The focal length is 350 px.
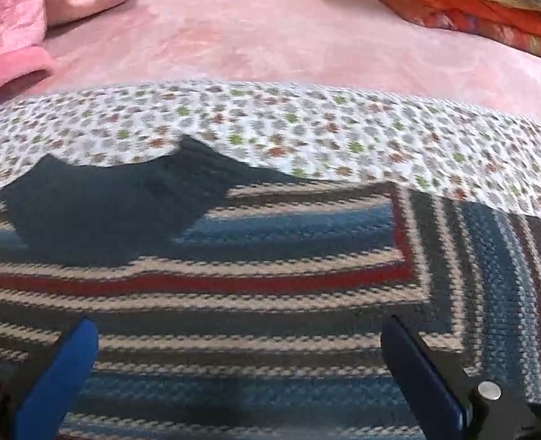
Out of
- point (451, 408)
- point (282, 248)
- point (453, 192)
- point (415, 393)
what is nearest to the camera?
point (451, 408)

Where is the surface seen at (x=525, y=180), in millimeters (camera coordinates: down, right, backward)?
(-37, 243, -258)

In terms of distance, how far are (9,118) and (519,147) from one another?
558mm

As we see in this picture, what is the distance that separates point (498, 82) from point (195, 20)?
438 millimetres

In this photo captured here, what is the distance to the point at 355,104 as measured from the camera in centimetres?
31.0

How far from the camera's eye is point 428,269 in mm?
192

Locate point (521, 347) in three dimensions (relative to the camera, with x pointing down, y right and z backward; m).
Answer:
(0.076, 0.156, -0.159)

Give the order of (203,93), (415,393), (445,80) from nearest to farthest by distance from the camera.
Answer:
(415,393) → (203,93) → (445,80)

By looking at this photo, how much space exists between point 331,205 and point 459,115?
0.208 meters

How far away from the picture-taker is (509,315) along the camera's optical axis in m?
0.171

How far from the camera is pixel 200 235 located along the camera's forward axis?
0.205m

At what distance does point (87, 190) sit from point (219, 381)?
165 mm

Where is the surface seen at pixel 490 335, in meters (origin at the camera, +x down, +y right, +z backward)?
(0.067, 0.132, -0.166)

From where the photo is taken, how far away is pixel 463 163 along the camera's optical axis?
0.268 metres

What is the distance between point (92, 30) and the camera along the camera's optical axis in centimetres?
43.5

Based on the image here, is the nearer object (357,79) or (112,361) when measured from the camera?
(112,361)

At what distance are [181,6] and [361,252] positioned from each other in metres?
0.507

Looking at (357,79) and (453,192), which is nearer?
(453,192)

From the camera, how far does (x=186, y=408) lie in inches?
5.86

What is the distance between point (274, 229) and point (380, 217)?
0.228 feet

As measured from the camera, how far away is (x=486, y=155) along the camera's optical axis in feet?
0.900

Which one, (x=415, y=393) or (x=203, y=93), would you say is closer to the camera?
(x=415, y=393)

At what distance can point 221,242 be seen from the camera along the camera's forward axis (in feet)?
0.667
